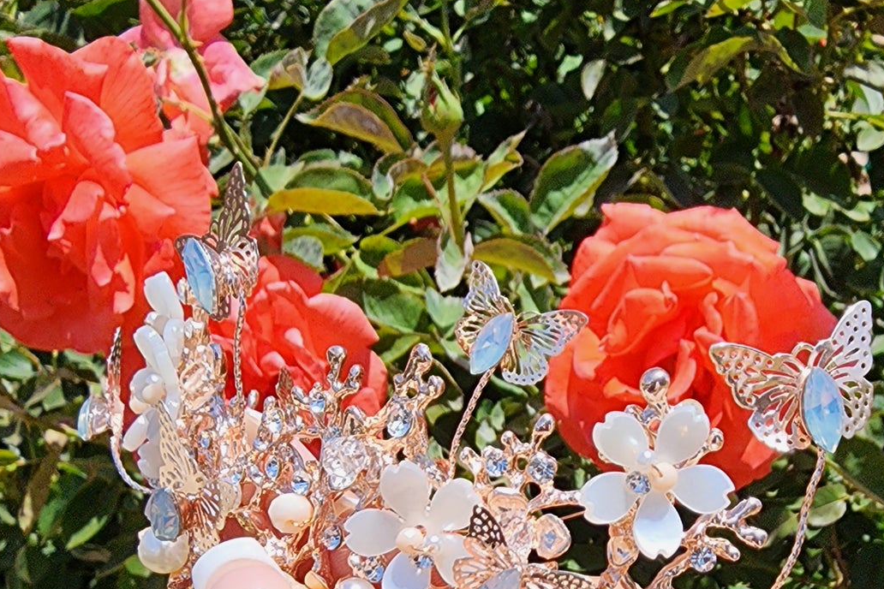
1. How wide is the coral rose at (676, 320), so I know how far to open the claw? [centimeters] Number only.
9.5
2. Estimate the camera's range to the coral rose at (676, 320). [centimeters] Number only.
64.8
